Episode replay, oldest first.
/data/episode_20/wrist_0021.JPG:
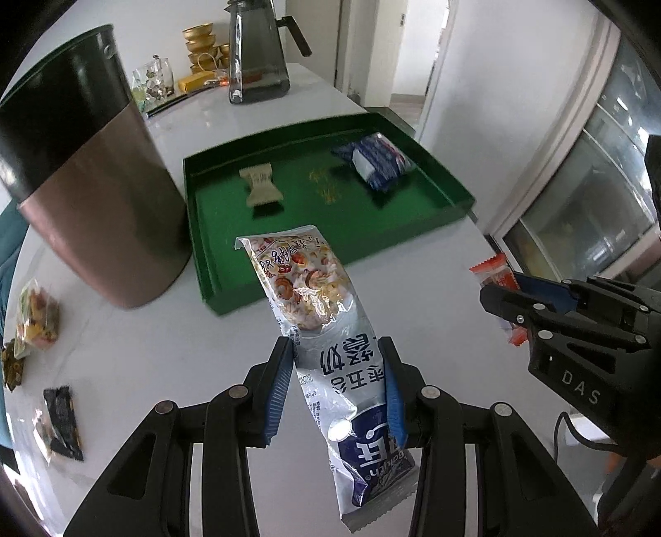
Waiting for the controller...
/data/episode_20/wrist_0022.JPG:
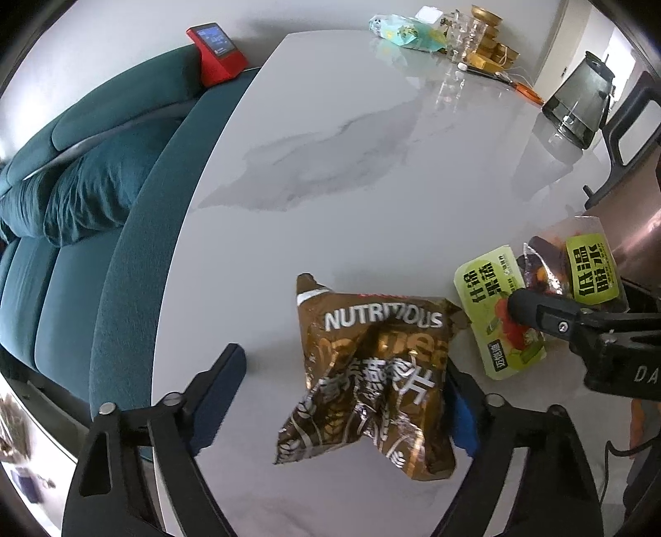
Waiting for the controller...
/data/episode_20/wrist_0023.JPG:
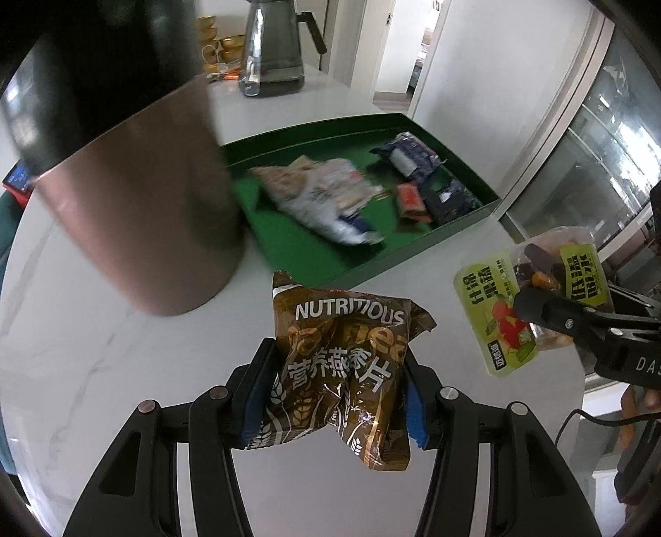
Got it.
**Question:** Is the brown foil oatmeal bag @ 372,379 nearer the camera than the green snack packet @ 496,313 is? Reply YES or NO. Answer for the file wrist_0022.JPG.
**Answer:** YES

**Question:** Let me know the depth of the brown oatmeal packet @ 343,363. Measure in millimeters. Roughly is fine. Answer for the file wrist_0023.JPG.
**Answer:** It's roughly 90 millimeters from the lens.

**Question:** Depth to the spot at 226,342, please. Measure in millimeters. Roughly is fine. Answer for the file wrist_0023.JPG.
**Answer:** The depth is 187 millimeters.

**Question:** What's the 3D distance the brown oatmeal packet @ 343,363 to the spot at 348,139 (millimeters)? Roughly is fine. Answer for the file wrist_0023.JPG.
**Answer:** Close to 340 millimeters.

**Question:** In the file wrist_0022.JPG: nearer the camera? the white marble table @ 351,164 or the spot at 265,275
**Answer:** The spot at 265,275 is the nearer one.

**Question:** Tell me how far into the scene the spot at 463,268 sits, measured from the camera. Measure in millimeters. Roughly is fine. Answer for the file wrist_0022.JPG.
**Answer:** Its depth is about 116 millimeters.

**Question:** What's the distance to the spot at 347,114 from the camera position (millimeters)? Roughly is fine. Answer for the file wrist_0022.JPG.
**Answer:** 215 millimeters from the camera.

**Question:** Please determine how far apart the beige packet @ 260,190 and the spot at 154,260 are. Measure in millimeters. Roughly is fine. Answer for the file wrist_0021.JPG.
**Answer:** Straight line: 130 millimeters.

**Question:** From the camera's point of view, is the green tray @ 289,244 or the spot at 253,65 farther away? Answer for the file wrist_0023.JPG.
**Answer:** Looks like the spot at 253,65.

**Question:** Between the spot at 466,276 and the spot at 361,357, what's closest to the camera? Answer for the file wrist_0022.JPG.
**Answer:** The spot at 361,357 is nearer the lens.

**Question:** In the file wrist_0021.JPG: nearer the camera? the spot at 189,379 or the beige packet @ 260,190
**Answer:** The spot at 189,379 is nearer the lens.

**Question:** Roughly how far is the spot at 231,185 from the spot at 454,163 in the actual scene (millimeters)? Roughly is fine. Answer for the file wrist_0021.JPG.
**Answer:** 1440 millimeters or so.

